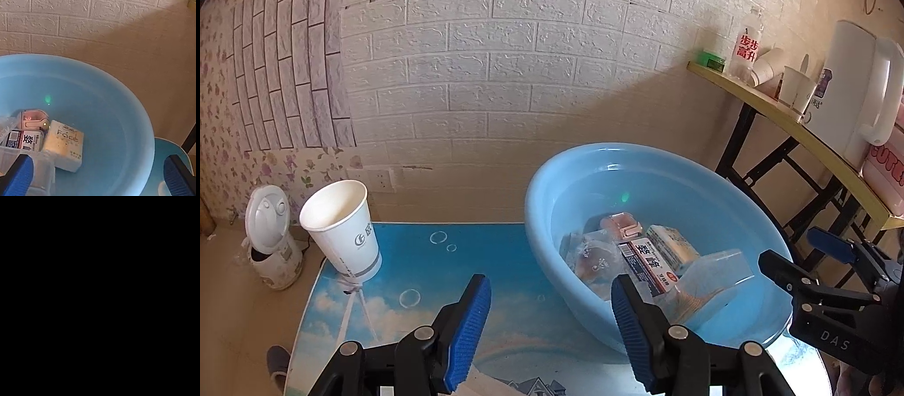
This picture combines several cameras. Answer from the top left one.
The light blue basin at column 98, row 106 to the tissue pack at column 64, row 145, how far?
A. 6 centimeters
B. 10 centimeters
A. 6 centimeters
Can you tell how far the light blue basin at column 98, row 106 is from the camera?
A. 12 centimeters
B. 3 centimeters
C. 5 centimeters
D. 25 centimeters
D. 25 centimeters
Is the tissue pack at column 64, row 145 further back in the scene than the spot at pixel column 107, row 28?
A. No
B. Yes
A. No
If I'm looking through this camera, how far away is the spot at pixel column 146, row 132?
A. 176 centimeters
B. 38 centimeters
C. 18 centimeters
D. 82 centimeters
C. 18 centimeters
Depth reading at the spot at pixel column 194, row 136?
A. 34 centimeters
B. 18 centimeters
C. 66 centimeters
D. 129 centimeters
C. 66 centimeters
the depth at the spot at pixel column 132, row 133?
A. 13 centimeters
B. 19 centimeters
B. 19 centimeters
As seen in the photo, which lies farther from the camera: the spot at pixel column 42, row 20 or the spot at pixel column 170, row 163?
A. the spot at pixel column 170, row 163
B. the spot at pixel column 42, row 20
B. the spot at pixel column 42, row 20
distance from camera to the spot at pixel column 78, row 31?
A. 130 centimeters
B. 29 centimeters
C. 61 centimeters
C. 61 centimeters
